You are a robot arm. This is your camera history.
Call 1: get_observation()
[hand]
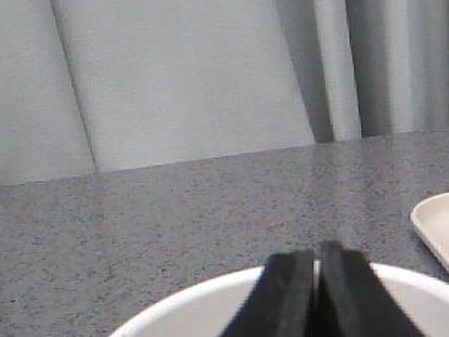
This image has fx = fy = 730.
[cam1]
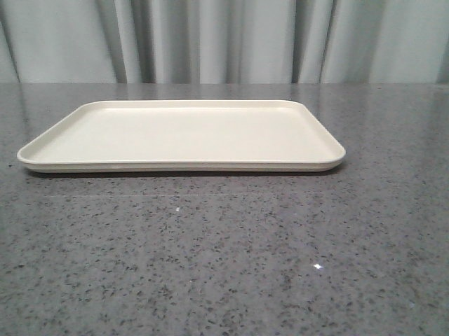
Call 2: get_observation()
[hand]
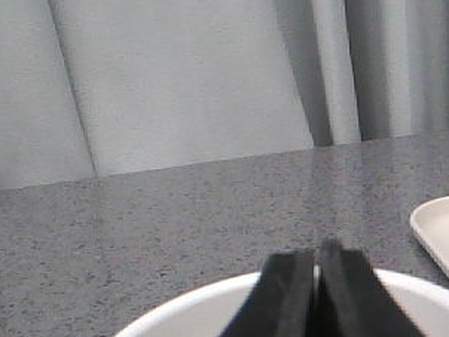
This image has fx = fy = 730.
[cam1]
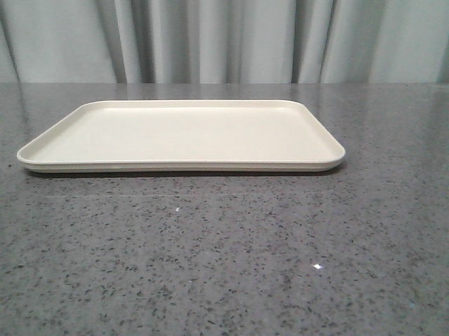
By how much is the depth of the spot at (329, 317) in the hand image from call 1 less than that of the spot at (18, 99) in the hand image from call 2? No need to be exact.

52 cm.

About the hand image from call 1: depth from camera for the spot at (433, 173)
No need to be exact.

52 cm.

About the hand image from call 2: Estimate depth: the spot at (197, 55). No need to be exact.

61 cm.

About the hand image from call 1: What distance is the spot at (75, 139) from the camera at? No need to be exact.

64 cm.

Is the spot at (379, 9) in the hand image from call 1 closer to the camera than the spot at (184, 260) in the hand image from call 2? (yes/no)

No.

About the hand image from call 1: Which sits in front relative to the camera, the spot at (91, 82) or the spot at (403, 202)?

The spot at (403, 202).

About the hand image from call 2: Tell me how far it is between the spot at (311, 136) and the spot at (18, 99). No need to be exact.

25 cm.

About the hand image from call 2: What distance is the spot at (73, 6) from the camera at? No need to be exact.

61 cm.

